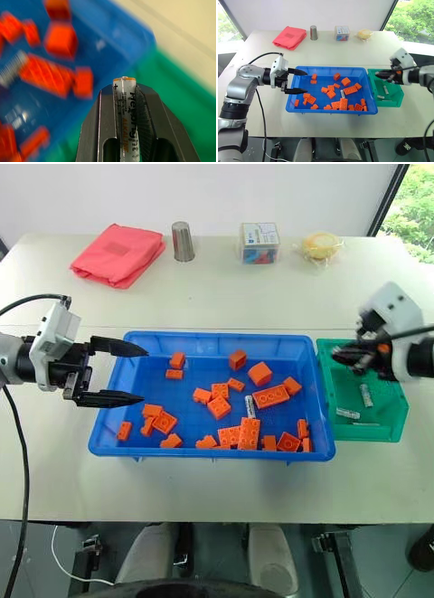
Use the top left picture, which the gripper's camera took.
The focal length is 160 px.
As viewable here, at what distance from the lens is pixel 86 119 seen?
68 mm

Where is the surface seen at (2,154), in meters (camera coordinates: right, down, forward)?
(-0.112, 0.078, 0.167)

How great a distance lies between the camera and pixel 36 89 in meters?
0.19

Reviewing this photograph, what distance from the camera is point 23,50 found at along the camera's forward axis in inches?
8.15

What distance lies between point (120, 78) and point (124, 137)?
0.108 feet

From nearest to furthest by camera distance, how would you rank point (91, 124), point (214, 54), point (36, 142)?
point (91, 124) < point (36, 142) < point (214, 54)

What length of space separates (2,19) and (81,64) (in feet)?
0.44

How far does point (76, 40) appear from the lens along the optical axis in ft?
0.70

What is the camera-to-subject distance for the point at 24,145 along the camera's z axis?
176 millimetres

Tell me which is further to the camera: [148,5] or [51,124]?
[148,5]

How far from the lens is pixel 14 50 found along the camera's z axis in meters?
0.21

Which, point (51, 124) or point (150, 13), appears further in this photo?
point (150, 13)

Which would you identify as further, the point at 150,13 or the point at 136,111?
the point at 150,13

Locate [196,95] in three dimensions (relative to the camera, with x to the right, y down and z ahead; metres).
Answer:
(0.103, 0.017, 0.190)

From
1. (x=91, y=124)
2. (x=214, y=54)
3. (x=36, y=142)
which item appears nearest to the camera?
(x=91, y=124)

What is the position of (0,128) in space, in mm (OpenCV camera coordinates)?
(-122, 54, 177)

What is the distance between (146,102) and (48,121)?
0.15 metres

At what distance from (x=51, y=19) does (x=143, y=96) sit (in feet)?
0.65

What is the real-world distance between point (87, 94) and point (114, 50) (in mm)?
70

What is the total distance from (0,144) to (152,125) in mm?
178

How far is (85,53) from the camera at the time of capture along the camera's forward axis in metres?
0.21

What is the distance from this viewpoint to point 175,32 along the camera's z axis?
0.24 metres

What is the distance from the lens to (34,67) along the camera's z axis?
0.643 feet
